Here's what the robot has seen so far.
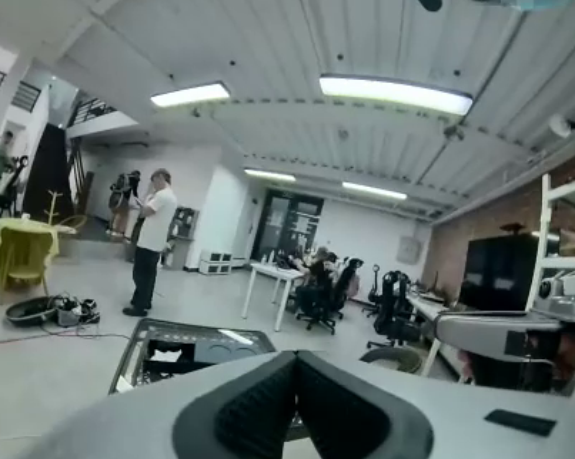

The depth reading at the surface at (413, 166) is 10.7 feet.
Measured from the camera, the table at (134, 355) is 1.9 feet away.
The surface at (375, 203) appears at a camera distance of 16.1 feet.
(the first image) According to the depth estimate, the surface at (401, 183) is 13.1 feet from the camera.
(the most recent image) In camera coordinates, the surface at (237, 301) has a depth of 10.9 feet.
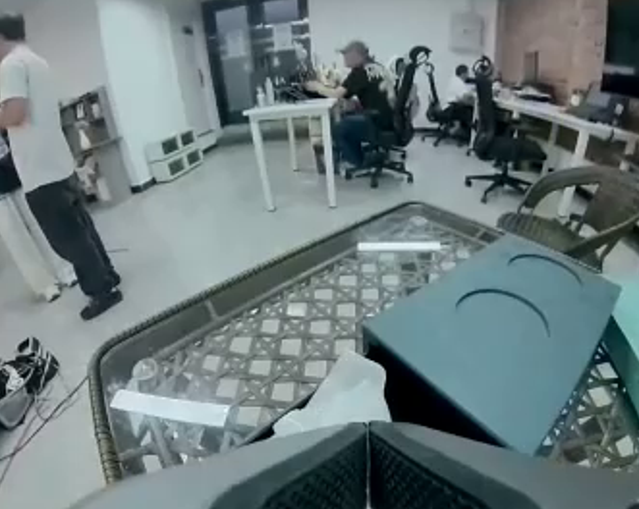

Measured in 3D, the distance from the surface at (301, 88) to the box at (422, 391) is 9.3 feet.
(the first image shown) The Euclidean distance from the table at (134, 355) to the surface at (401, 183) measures 15.1 feet.
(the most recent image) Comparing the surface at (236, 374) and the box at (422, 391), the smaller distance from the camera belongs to the box at (422, 391).
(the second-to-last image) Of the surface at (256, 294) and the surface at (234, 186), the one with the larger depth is the surface at (234, 186).
